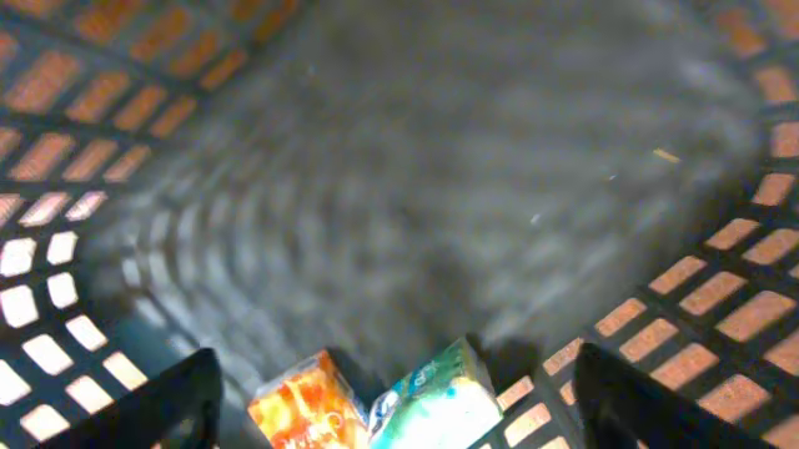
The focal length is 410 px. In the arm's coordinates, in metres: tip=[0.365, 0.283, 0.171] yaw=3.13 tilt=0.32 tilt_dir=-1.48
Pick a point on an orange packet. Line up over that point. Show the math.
Orange packet: at (306, 410)
Where the gripper would land: (408, 250)
Gap right in the picture ≈ -0.057 m
Gap up in the picture ≈ -0.092 m
Picture right, in the arm's axes = (cos(yaw), sin(yaw)) = (cos(3.13), sin(3.13)) = (-1.000, 0.012)
Picture up, in the arm's axes = (-sin(yaw), cos(yaw)) = (-0.012, -1.000)
Move = gap right * picture right + gap up * picture up = -0.057 * (-1.000, 0.012) + (-0.092) * (-0.012, -1.000) = (0.058, 0.091) m
Goal = tip + move = (0.365, 0.283) + (0.058, 0.091) = (0.423, 0.374) m
Length of the move = sqrt(0.058^2 + 0.091^2) = 0.108 m
Lined up already (within 0.02 m)? 0.108 >= 0.02, so no
